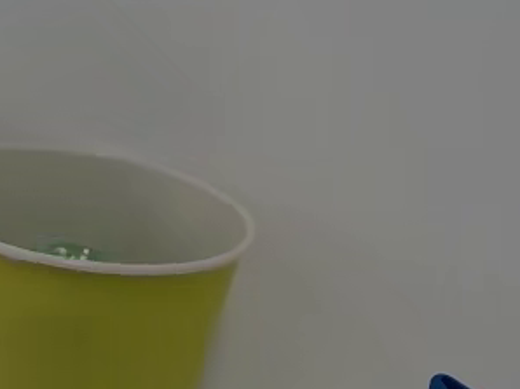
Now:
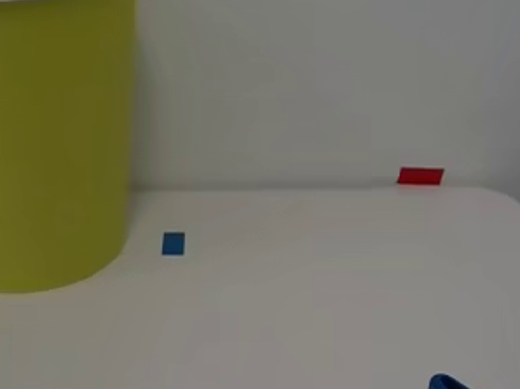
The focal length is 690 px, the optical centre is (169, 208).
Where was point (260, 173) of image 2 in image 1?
out of view
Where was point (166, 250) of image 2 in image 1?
out of view
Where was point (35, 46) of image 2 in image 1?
[110, 327]
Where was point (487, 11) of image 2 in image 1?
out of view
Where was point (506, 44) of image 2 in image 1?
out of view
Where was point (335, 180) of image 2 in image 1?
out of view
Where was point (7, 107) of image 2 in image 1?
[54, 387]
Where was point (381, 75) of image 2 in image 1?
out of view
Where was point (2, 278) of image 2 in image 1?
out of view
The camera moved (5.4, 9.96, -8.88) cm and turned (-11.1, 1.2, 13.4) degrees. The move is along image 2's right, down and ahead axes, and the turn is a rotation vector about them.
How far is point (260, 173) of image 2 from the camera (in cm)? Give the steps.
In image 1: out of view, so can't triangulate
Depth by eye ~ 67.6 cm
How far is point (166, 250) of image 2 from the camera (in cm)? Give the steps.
In image 1: out of view, so can't triangulate
Depth by eye ~ 58.1 cm
